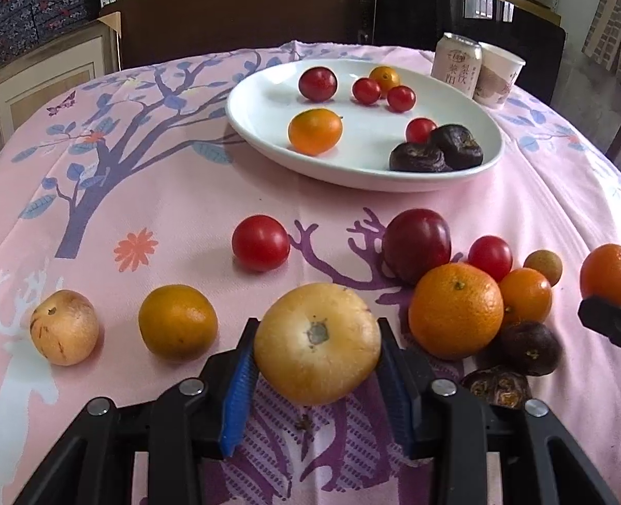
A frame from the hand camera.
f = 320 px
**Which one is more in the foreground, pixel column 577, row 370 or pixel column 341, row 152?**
pixel column 577, row 370

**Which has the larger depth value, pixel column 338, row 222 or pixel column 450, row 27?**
The farther one is pixel column 450, row 27.

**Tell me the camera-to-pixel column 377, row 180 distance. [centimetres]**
Estimated at 18.5 cm.

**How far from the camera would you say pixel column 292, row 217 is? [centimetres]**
Looks like 20.3 cm.

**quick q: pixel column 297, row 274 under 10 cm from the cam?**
No.

